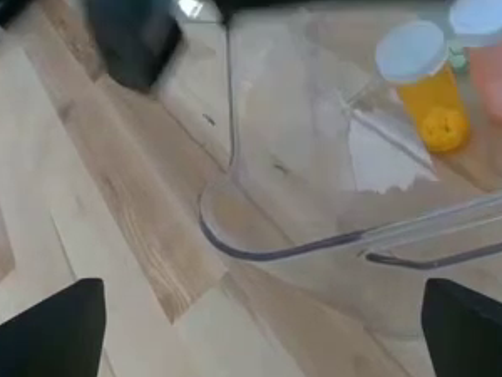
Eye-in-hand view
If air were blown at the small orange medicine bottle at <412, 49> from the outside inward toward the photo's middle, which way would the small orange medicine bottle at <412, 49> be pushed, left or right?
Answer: left
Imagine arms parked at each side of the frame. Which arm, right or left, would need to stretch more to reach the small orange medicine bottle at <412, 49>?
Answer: left
